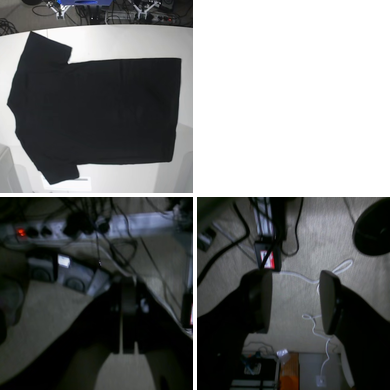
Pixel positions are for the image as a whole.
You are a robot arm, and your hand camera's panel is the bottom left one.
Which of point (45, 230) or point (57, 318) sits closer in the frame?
point (45, 230)

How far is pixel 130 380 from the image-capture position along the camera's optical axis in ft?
2.829

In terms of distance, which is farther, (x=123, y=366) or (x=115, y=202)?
(x=123, y=366)

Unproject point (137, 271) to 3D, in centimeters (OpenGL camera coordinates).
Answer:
(14.4, 7.9, -62.5)

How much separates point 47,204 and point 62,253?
16.1cm

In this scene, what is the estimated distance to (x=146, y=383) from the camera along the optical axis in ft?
2.777

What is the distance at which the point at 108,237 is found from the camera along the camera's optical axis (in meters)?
0.508

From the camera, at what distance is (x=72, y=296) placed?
0.721 metres

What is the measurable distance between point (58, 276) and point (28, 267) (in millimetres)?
107

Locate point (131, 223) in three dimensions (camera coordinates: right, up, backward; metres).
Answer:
(0.098, 0.194, -0.484)

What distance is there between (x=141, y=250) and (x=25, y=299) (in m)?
0.498

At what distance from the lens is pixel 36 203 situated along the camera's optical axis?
0.573 meters

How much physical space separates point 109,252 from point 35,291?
338 millimetres

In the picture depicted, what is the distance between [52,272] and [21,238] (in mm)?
145

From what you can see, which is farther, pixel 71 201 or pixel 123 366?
pixel 123 366

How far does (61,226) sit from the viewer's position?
0.508 m

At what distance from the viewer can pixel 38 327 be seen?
828 millimetres

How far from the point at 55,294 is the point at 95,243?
10.09 inches

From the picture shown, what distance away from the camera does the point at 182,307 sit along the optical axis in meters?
0.600

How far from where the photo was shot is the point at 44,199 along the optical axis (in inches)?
22.18

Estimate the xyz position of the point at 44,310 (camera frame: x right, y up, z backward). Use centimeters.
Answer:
(-20.6, -6.7, -78.1)
